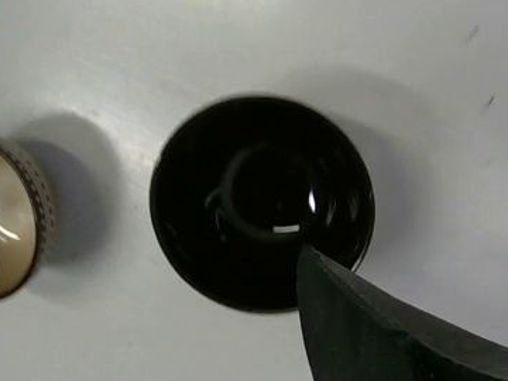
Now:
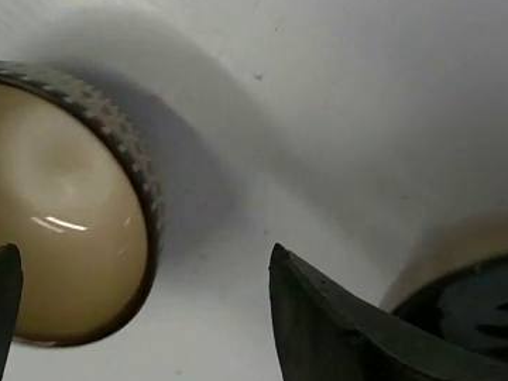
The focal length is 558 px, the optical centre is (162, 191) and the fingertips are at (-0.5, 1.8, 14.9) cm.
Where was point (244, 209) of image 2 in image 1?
[113, 225]
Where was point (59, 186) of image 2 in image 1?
[9, 213]
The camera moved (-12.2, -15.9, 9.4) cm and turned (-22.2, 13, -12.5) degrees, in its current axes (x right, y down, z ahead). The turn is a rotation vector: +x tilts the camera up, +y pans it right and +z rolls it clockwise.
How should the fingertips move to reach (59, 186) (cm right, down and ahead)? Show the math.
In image 1: (9, 213)
Lens distortion: small
Without the rotation = (9, 213) rotated by (22.2, -13, 12.5) degrees = (-134, -77)
Shift in y = -77 − 186 = -263 px
Pixels from centre = -77 − 191 = -268 px
Depth = (focal length × move down − pixels from centre × move ahead) ÷ shift = (558 × (-15.9) − (-268) × 9.4) ÷ (-263) = (-8872.2 − (-2519.2)) ÷ (-263) = -6353 ÷ (-263) = 24.2 cm
Right of the camera = (x − centre x) × depth ÷ focal length = (59 − 162) × 24.2 ÷ 558 = -4.5 cm
Down from the camera = (y − centre y) × depth ÷ focal length = (186 − 191) × 24.2 ÷ 558 = -0.2 cm
From the fingertips = (right, down, depth) − fingertips = (-4.5, -0.2, 24.2) − (-0.5, 1.8, 14.9) = (-4.0, -2.0, 9.3) cm
Between the fingers? no
